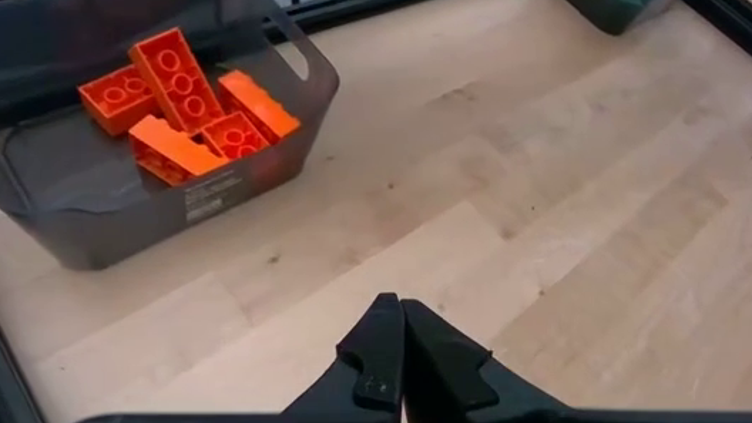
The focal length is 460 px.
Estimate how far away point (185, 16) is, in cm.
32.9
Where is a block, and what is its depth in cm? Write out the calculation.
Position in the image: (163, 57)
Edges: (155, 95), (201, 70)
Apparent size = √((201 - 155)² + (95 - 70)²) = 52 px
Real size ≈ 3.6 cm
Depth = focal length · real size / apparent size = 460 · 3.6 / 52 = 31.8 cm
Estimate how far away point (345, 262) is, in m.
0.321
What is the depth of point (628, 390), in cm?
32.5
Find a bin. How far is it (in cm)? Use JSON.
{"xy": [4, 54], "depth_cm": 27.6}
